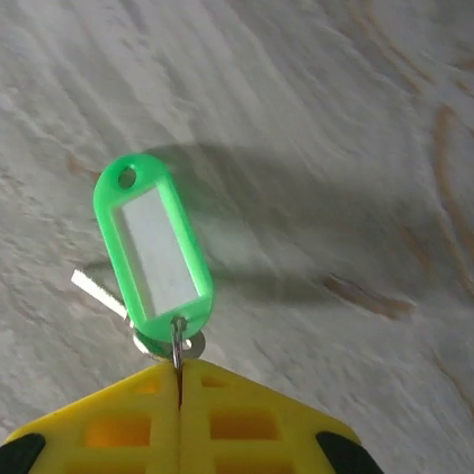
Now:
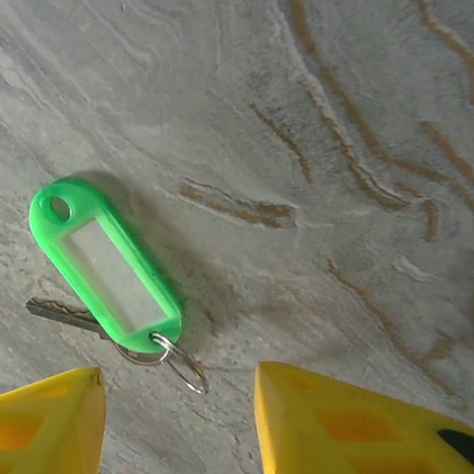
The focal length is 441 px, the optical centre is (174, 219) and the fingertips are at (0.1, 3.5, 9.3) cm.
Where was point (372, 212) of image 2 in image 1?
[472, 314]
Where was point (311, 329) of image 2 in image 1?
[409, 414]
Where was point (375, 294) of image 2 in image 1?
[467, 383]
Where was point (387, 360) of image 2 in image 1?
[470, 446]
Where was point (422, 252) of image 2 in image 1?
out of view
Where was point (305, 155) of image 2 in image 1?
[429, 266]
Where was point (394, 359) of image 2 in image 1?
out of view
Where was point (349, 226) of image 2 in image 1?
[454, 324]
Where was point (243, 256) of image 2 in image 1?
[363, 342]
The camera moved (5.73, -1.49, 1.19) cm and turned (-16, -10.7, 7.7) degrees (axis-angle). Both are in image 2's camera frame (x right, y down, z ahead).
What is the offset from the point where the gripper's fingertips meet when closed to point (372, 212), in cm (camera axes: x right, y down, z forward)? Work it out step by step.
Match in image 1: (472, 314)
Lens distortion: small
Without the rotation = (472, 314) rotated by (16, 10.7, -7.7) degrees = (611, 142)
Parallax in x = 611 - 372 = 239 px
Pixels from centre = 611 - 174 = 437 px
Depth = (focal length * move right - pixels from centre * move ahead) / parallax = (441 * 5.73 - 437 * 1.19) / 239 = (2526.93 - 520.03) / 239 = 2006.9 / 239 = 8.4 cm
Right of the camera = (x - centre x) * depth / focal length = (372 - 174) * 8.4 / 441 = 3.8 cm
Down from the camera = (y - centre y) * depth / focal length = (212 - 219) * 8.4 / 441 = -0.1 cm
From the fingertips = (right, down, depth) - fingertips = (3.8, -0.1, 8.4) - (0.1, 3.5, 9.3) = (3.7, -3.6, -0.9) cm
Between the fingers? no
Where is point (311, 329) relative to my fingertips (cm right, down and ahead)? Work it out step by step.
Match in image 1: (409, 414)
Lens distortion: small
Without the rotation = (409, 414) rotated by (16, 10.7, -7.7) degrees = (523, 256)
Parallax in x = 523 - 311 = 212 px
Pixels from centre = 523 - 174 = 349 px
Depth = (focal length * move right - pixels from centre * move ahead) / parallax = (441 * 5.73 - 349 * 1.19) / 212 = (2526.93 - 415.31) / 212 = 2111.62 / 212 = 10.0 cm
Right of the camera = (x - centre x) * depth / focal length = (311 - 174) * 10.0 / 441 = 3.1 cm
Down from the camera = (y - centre y) * depth / focal length = (329 - 219) * 10.0 / 441 = 2.5 cm
From the fingertips = (right, down, depth) - fingertips = (3.1, 2.5, 10.0) - (0.1, 3.5, 9.3) = (3.0, -1.0, 0.7) cm
Between the fingers? maybe
